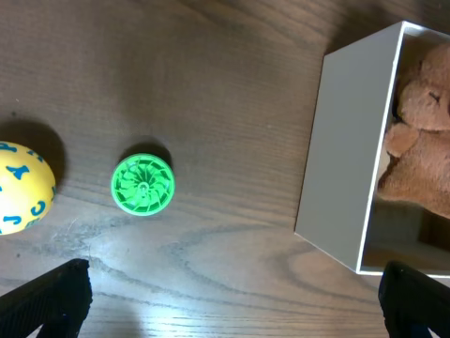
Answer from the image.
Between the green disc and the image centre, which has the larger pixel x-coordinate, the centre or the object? The centre
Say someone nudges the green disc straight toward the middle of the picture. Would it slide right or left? Right
